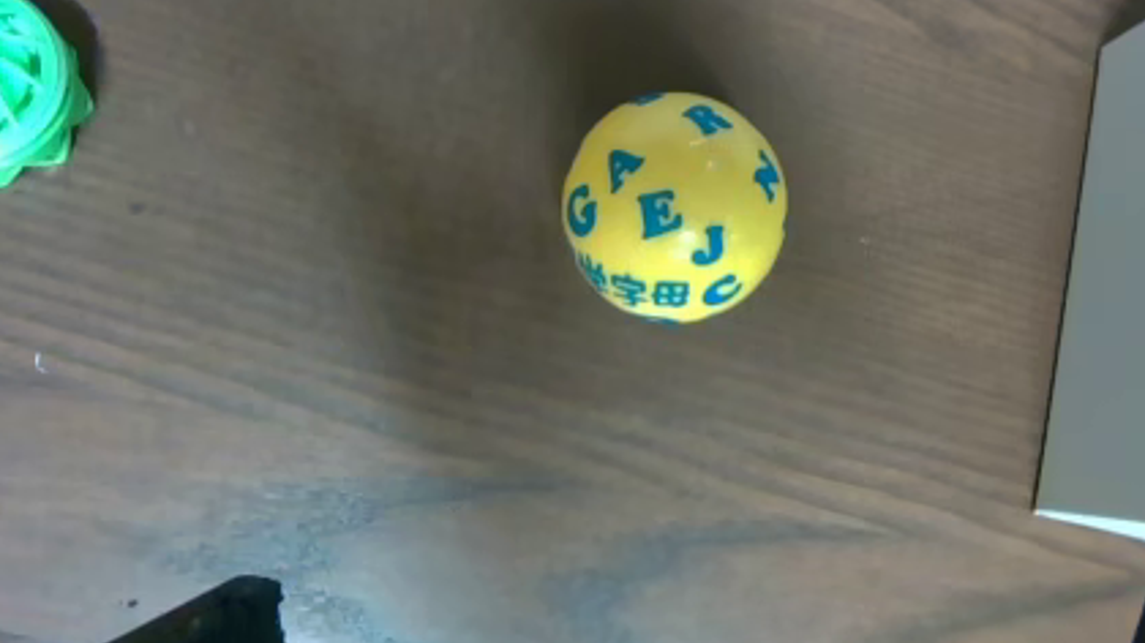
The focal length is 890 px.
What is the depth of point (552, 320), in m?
0.282
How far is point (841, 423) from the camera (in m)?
0.303
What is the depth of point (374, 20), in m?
0.280
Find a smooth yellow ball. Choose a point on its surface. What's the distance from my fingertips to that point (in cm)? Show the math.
Where the fingertips would meet: pixel (686, 627), depth ≈ 9.5 cm
Smooth yellow ball: pixel (674, 189), depth ≈ 23.1 cm
Ahead = object depth − fingertip depth = 23.1 − 9.5 = 13.6 cm
Right of the fingertips ≈ -0.4 cm
Down from the fingertips ≈ -6.6 cm
Distance = √(ahead² + right² + down²) = √(13.6² + (-0.4)² + (-6.6)²) = 15.1 cm
